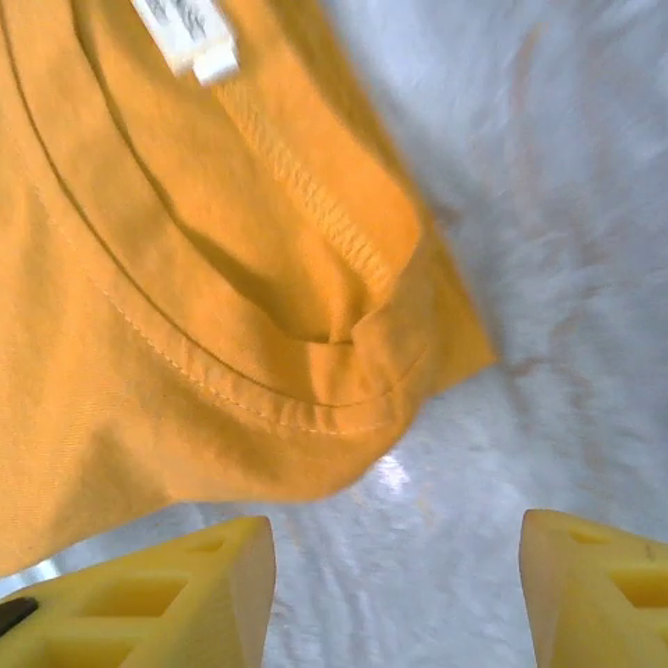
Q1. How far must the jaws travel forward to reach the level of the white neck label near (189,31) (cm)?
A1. 7.5 cm.

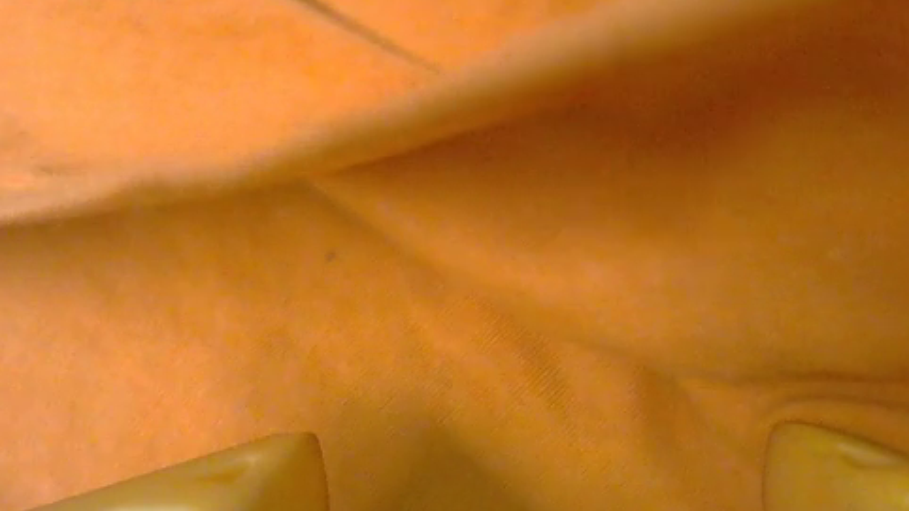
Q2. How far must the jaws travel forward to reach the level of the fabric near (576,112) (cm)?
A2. 4.8 cm.

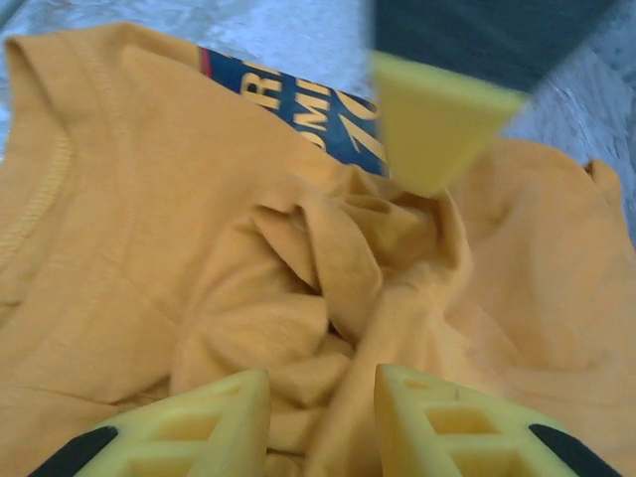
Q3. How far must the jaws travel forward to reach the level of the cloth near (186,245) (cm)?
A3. 7.6 cm.

